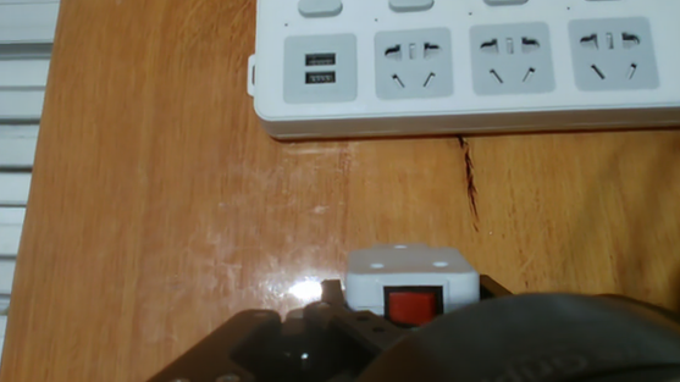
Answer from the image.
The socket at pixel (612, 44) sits 23.8 cm from the camera.
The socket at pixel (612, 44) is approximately 3.3 cm in width.
